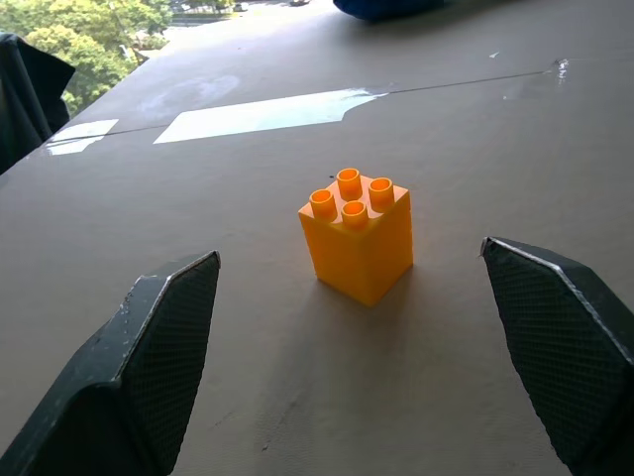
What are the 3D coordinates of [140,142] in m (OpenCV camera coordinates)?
(-0.165, -0.090, 0.361)

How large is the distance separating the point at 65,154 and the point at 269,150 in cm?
23.4

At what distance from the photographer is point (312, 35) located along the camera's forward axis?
21.39 inches

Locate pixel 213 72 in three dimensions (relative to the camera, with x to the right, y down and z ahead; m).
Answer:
(-0.134, -0.214, 0.501)

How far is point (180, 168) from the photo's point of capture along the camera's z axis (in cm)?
29.7

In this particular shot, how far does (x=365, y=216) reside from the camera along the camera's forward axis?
13.5 cm

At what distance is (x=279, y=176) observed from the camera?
252 millimetres

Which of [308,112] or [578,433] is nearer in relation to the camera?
[578,433]

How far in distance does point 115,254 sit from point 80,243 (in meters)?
0.037

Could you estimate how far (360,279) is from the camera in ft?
0.485

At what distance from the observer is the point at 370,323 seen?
0.487 feet

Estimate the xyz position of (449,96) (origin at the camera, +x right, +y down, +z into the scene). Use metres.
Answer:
(0.099, -0.107, 0.293)

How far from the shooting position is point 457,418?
112 mm

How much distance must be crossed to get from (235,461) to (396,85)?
0.307 metres

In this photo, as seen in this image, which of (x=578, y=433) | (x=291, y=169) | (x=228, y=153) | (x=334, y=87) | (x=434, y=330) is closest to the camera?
(x=578, y=433)

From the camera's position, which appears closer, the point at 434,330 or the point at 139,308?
the point at 139,308

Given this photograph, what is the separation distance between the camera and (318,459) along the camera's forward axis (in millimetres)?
113

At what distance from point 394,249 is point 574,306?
0.087 m

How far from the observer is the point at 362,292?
0.500ft

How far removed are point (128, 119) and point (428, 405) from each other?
43.2cm

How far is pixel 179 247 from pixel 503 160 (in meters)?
0.183

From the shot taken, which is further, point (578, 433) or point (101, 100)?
point (101, 100)

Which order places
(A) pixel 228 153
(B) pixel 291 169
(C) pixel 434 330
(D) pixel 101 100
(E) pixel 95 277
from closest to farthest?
1. (C) pixel 434 330
2. (E) pixel 95 277
3. (B) pixel 291 169
4. (A) pixel 228 153
5. (D) pixel 101 100
